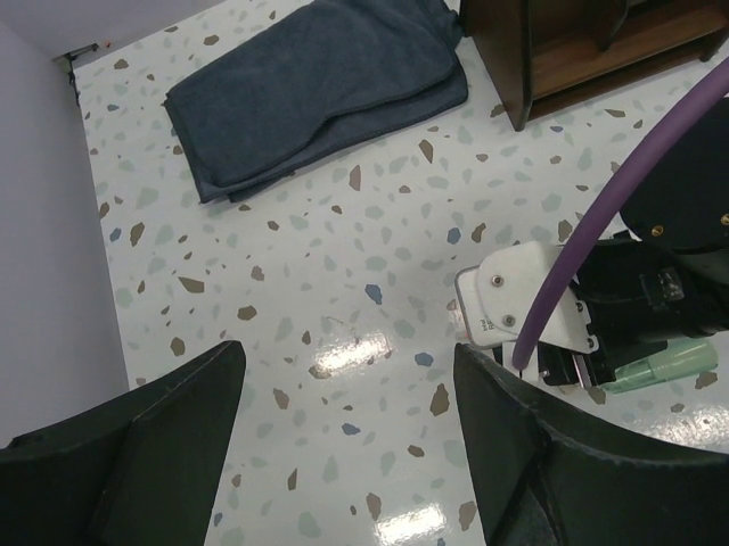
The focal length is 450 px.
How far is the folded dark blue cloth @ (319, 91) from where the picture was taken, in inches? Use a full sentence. The estimated depth of the folded dark blue cloth @ (319, 91) from the camera is 17.8 in.
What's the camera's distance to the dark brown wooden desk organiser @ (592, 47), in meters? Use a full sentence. The dark brown wooden desk organiser @ (592, 47) lies at roughly 0.375 m from the camera.
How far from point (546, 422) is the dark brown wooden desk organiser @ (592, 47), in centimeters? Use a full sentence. The direct distance between the dark brown wooden desk organiser @ (592, 47) and point (546, 422) works out to 40.2 cm.
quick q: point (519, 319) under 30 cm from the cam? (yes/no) yes
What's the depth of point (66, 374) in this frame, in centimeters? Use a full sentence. The estimated depth of point (66, 374) from the camera is 40.1 cm.
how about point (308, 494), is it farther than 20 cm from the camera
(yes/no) yes
